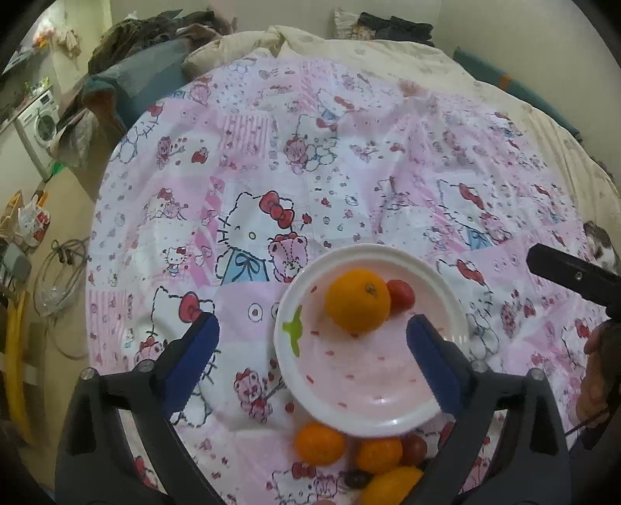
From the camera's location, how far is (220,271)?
0.24m

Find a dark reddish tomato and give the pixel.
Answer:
(414, 449)

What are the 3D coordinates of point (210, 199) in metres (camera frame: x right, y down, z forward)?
(-0.134, -0.066, 0.293)

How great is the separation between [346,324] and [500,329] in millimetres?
217

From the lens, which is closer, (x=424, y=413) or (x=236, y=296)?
(x=424, y=413)

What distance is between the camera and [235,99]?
0.40m

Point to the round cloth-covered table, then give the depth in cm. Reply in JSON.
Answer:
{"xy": [311, 175], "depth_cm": 33.4}

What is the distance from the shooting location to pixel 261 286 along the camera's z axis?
0.24 metres

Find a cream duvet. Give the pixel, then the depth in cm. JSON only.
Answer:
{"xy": [369, 51], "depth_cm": 82.0}

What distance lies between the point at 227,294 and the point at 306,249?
98mm

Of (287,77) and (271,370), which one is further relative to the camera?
(287,77)

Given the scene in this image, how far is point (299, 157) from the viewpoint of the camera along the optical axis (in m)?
0.37

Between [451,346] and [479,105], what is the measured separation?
946mm

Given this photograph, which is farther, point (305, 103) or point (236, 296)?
point (305, 103)

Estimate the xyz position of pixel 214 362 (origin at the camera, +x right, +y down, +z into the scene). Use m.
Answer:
(-0.089, 0.103, 0.187)

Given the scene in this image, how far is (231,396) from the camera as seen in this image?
0.567 ft

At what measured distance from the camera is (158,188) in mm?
276

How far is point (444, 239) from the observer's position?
11.35 inches

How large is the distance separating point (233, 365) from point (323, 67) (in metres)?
0.69

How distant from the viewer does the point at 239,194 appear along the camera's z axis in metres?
0.31

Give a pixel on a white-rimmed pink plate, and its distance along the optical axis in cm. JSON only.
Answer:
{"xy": [349, 392], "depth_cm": 19.3}

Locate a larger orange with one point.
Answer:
[392,486]

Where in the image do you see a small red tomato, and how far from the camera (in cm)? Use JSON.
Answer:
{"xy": [401, 294], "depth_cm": 23.2}
